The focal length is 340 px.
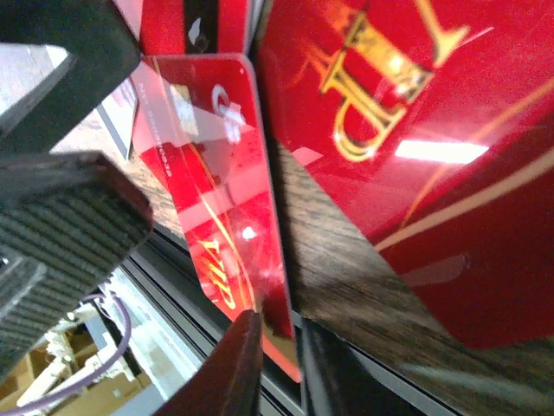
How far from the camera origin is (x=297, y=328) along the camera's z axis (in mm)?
88

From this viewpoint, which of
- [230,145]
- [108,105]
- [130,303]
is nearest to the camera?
[230,145]

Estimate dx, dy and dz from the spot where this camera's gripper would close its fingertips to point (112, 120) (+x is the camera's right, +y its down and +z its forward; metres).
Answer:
(-0.065, -0.068, 0.034)

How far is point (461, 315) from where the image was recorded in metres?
0.05

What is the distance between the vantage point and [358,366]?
0.204 feet

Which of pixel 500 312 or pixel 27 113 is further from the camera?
pixel 27 113

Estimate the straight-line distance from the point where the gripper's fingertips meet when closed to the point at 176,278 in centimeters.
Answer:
10.3

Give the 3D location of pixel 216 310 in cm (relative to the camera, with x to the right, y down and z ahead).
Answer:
(-2.7, 4.7, 15.3)

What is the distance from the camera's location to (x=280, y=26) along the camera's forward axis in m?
0.05

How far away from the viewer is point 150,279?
8.70 inches

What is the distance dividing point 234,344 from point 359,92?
5.5 cm

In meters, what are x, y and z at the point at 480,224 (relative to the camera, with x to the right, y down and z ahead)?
(0.024, 0.002, 0.038)

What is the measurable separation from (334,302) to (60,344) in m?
1.39

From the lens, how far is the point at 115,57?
0.08 metres

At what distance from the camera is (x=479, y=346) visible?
0.05m

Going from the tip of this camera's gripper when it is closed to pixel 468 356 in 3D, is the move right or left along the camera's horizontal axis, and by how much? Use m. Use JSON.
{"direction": "right", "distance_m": 0.027}

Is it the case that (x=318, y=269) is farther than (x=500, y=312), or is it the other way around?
(x=318, y=269)

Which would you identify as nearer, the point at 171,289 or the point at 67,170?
the point at 67,170

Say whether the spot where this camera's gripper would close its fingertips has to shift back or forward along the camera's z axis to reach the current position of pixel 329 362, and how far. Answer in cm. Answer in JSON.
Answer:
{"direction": "back", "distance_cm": 3.2}

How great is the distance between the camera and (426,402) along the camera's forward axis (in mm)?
84

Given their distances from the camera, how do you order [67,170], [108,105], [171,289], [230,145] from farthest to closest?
[171,289]
[108,105]
[230,145]
[67,170]

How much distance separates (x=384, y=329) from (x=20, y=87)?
0.37 m

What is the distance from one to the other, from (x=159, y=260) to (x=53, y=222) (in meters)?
0.17

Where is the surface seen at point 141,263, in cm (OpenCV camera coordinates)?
(-8.6, 3.5, 21.6)

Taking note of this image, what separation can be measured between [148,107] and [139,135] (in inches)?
0.80

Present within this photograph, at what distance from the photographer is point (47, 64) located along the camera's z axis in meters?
0.18
